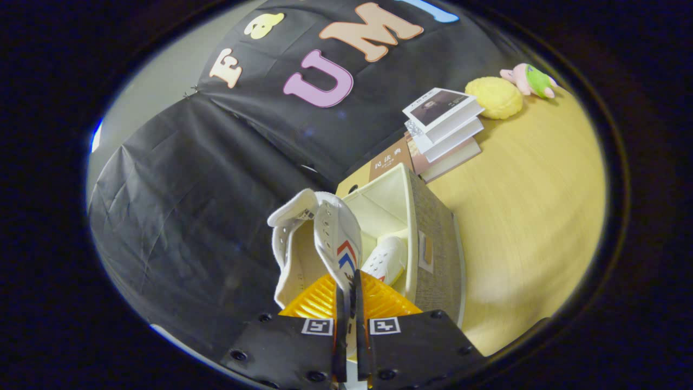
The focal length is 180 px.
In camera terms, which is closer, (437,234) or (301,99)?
(437,234)

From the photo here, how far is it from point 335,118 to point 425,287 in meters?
0.94

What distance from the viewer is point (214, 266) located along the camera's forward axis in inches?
20.54

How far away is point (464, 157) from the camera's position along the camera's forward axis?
1.109 ft

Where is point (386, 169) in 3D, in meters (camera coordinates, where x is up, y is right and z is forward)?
(0.114, 0.109, 0.535)

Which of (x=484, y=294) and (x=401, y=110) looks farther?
(x=401, y=110)

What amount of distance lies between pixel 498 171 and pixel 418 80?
26.04 inches

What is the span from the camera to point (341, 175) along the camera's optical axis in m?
1.07

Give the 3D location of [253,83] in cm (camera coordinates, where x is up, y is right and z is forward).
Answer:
(80.8, -58.5, 69.3)

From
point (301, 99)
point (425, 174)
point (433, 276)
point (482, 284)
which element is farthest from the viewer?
point (301, 99)

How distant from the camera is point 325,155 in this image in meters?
1.01

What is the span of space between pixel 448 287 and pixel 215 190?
925 mm

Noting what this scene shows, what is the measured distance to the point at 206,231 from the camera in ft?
1.85

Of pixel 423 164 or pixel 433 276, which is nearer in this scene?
pixel 433 276

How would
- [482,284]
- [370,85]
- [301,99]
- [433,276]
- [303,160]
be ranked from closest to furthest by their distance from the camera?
[433,276] < [482,284] < [370,85] < [301,99] < [303,160]

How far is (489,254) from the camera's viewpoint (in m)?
0.20

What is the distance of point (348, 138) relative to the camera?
0.91m

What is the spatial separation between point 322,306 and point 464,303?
22.1cm

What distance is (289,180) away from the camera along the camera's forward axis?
933 millimetres

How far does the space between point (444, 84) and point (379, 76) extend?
0.31 metres

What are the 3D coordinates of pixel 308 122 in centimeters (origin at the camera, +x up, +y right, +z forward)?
(50.6, -24.0, 87.3)

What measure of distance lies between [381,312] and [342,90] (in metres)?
0.95

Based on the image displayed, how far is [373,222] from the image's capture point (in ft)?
1.21
